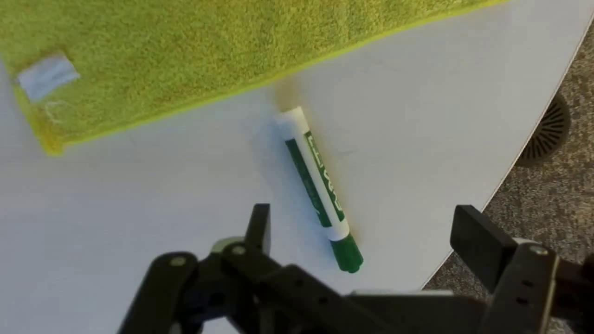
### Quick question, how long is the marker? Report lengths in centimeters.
12.1

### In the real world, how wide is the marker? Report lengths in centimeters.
1.7

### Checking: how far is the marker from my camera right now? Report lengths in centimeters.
22.3

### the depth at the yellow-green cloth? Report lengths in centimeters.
21.0

